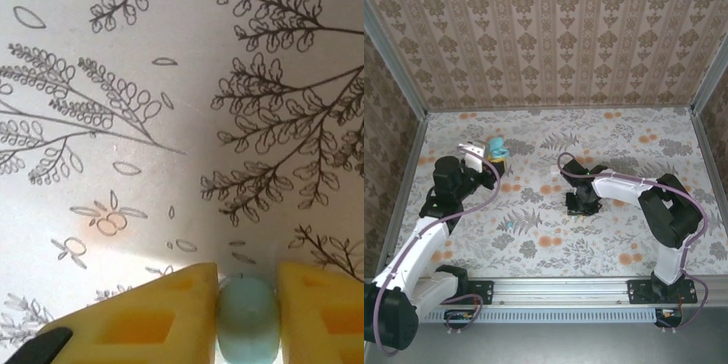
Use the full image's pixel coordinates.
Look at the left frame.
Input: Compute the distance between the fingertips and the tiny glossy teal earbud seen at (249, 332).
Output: 0.5 inches
